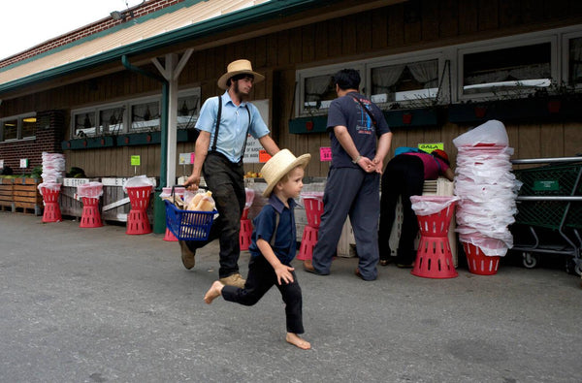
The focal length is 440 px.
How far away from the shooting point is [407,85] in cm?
661

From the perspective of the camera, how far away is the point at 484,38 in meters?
5.84

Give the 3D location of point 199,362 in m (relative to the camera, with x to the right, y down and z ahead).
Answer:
(-0.49, 0.92, 2.38)

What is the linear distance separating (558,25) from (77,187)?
9.11 meters

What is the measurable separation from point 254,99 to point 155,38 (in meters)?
2.00

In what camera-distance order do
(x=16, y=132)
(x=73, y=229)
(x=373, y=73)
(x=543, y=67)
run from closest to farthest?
(x=543, y=67) < (x=373, y=73) < (x=73, y=229) < (x=16, y=132)

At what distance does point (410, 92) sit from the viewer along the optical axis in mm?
6574

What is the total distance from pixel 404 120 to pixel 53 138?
9.70 m

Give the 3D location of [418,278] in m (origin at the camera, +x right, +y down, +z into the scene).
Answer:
(1.25, 0.86, 4.34)

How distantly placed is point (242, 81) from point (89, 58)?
539 centimetres

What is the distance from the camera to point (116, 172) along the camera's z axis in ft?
34.7

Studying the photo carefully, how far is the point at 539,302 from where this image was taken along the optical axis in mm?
3500

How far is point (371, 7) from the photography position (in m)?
5.63

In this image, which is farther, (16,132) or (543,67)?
(16,132)

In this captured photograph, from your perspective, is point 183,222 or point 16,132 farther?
point 16,132

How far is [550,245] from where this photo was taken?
15.4 feet

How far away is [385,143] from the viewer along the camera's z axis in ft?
14.5

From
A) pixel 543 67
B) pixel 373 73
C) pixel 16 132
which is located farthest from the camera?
pixel 16 132

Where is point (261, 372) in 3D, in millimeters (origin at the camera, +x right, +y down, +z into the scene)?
(-151, 926, 2252)

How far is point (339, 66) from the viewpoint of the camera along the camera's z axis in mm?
7242

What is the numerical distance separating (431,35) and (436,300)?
4148mm

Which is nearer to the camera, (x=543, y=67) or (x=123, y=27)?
(x=543, y=67)

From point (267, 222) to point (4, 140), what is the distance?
47.7ft
